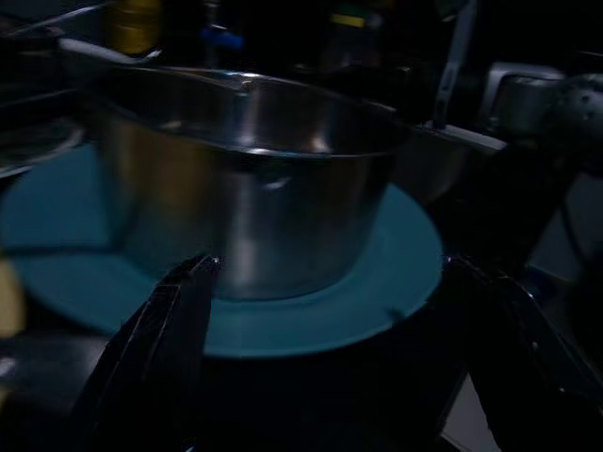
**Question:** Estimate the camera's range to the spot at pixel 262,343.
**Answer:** I'd estimate 5.3 in.

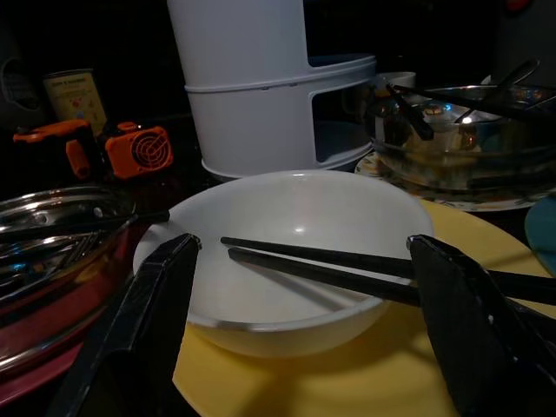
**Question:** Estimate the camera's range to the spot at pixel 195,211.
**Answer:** I'd estimate 9.5 in.

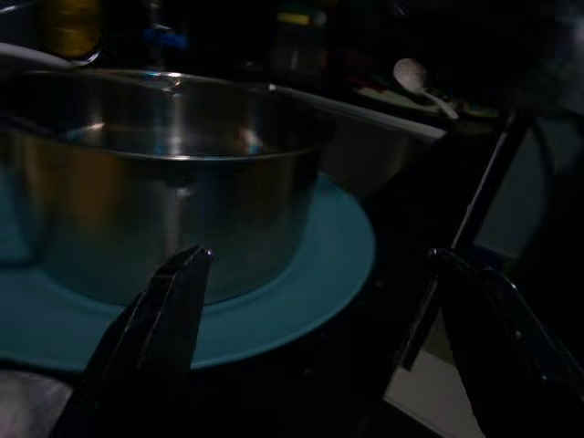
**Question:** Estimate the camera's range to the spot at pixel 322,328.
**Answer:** I'd estimate 6.8 in.

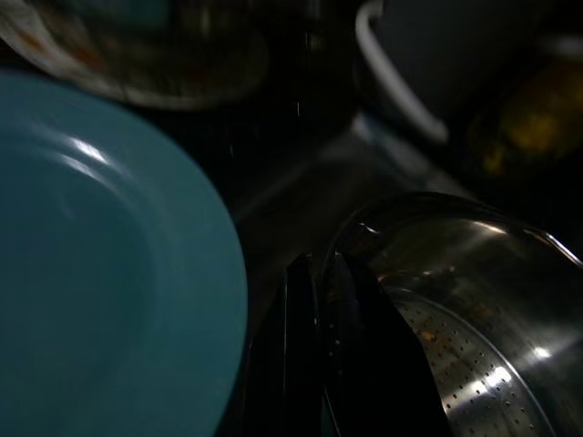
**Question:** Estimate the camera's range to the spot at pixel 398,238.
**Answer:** I'd estimate 6.8 in.

